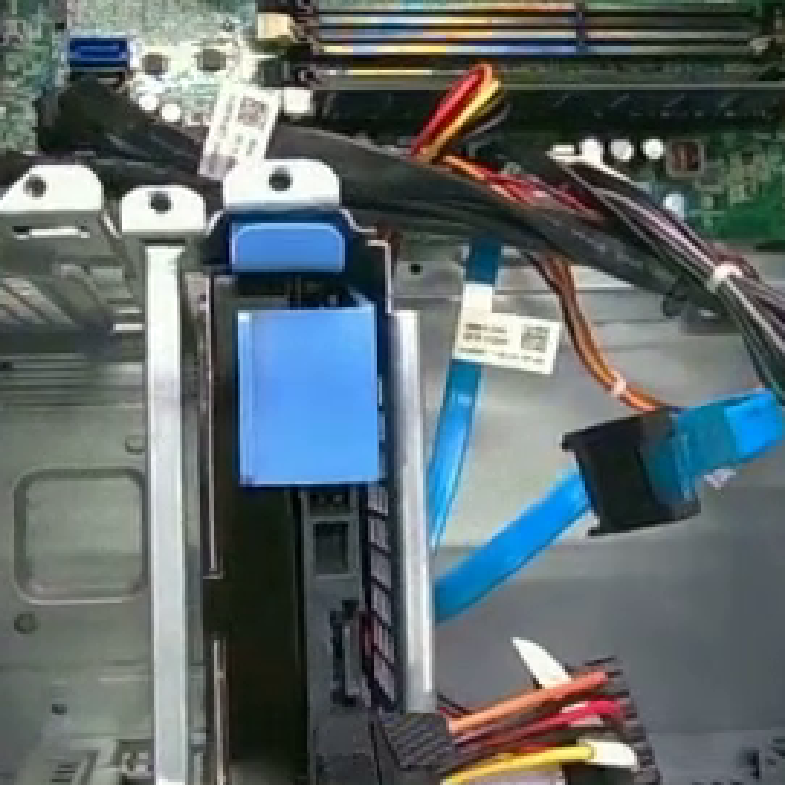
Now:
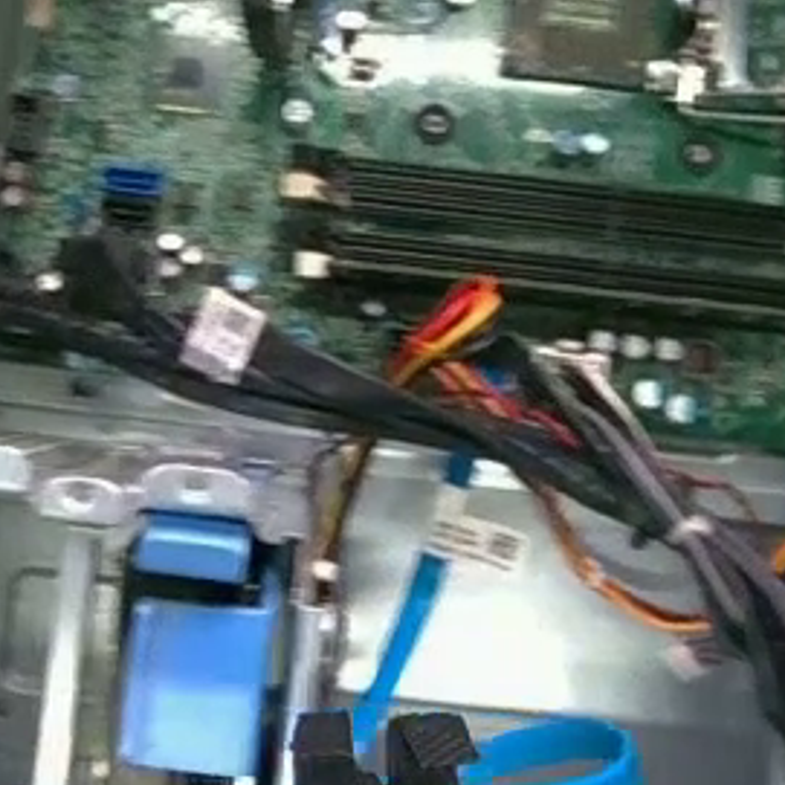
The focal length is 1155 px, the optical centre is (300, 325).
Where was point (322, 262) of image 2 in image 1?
[306, 96]
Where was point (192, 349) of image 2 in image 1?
[208, 157]
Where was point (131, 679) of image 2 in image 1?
[241, 396]
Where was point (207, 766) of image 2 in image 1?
[332, 475]
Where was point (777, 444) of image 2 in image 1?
[769, 237]
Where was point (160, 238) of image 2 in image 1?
[137, 100]
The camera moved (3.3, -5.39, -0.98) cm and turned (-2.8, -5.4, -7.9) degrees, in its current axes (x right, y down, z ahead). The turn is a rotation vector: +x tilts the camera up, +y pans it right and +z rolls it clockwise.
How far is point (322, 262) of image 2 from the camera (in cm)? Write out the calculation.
Same point in image 1: (306, 96)
Lens distortion: small
Corrected for the turn = (306, 96) rotated by (2.8, 5.4, 7.9) degrees = (452, 46)
Shift in y = 46 − 262 = -216 px
Pixels from centre = 46 − 325 = -279 px
Depth = (focal length × move down − pixels from centre × move ahead) ÷ shift = (1155 × (-5.39) − (-279) × (-0.98)) ÷ (-216) = (-6225.45 − 273.42) ÷ (-216) = -6498.87 ÷ (-216) = 30.1 cm
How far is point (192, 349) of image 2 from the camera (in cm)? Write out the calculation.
Same point in image 1: (208, 157)
Lens distortion: small
Corrected for the turn = (208, 157) rotated by (2.8, 5.4, 7.9) degrees = (344, 96)
Shift in y = 96 − 349 = -253 px
Pixels from centre = 96 − 325 = -229 px
Depth = (focal length × move down − pixels from centre × move ahead) ÷ shift = (1155 × (-5.39) − (-229) × (-0.98)) ÷ (-253) = (-6225.45 − 224.42) ÷ (-253) = -6449.87 ÷ (-253) = 25.5 cm
